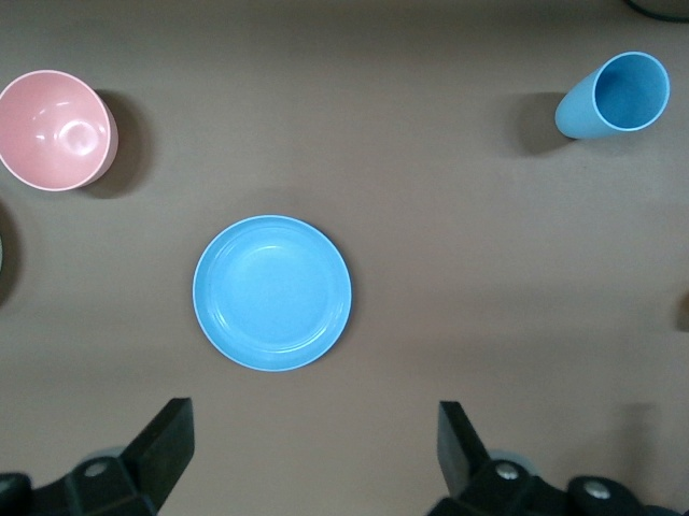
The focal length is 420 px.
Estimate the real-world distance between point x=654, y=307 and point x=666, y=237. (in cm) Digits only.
9.4

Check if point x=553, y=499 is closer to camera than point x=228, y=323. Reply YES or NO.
YES

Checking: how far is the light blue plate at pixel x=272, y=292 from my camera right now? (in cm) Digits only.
54.4

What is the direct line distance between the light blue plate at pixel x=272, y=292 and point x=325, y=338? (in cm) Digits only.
9.0

